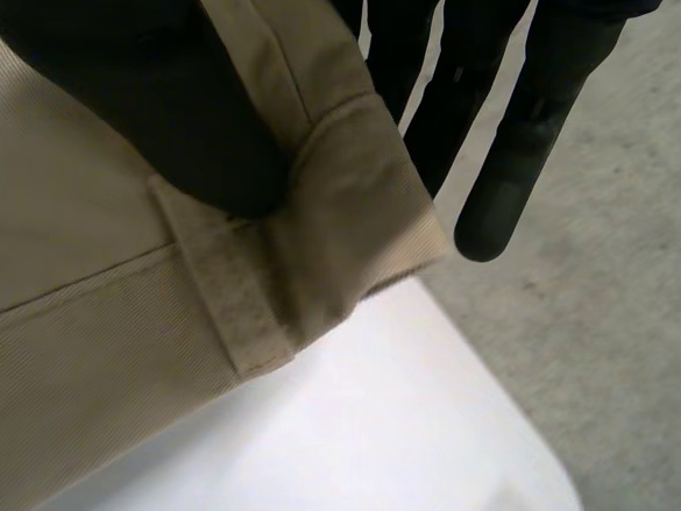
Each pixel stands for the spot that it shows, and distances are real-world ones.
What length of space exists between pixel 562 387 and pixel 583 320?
0.095 metres

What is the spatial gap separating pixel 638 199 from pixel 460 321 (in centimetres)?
25.8

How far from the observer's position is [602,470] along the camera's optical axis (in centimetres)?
60.0

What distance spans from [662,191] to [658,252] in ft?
0.227

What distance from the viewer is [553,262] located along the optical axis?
22.29 inches

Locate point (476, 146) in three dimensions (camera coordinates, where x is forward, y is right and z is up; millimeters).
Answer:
(572, 170, 137)

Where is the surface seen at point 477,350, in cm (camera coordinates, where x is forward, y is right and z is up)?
(62.6, 18.7, -13.0)

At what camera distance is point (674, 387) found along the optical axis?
547 mm

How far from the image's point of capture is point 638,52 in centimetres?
49.0

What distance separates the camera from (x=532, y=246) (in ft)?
1.874

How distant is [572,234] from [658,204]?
0.307ft

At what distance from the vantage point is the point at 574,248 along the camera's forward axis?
0.554m

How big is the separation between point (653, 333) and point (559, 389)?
131mm

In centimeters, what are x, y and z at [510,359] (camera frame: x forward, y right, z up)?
(61.1, 22.6, -13.8)

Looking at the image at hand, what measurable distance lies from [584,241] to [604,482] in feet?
1.058

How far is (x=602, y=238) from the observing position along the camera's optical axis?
0.541m

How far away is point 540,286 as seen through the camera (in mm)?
578

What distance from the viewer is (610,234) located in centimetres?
53.7
